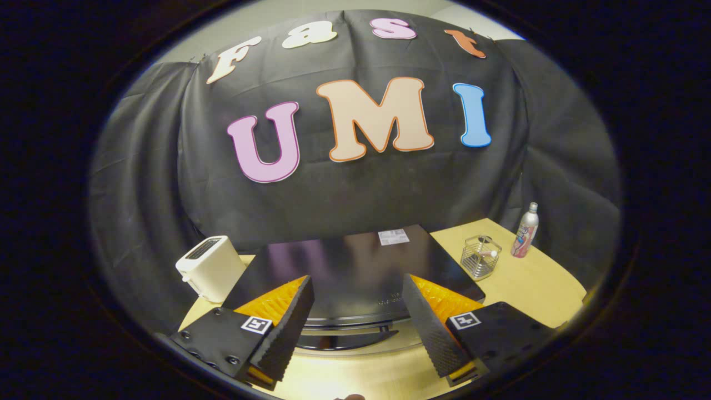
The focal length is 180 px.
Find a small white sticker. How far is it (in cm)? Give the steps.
Location: (393, 237)
Opposite edges: (379, 239), (406, 235)
Size in pixels = sqrt((406 - 379)**2 + (239 - 235)**2) = 27 px
Actual size ~ 4.7 cm
Distance from the camera = focal length * actual size / size in pixels = 180 * 4.7 / 27 = 31.3 cm
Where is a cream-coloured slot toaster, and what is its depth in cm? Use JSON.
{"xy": [210, 266], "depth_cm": 33.0}
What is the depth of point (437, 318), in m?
0.072
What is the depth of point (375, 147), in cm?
54.4
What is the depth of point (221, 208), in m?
0.594
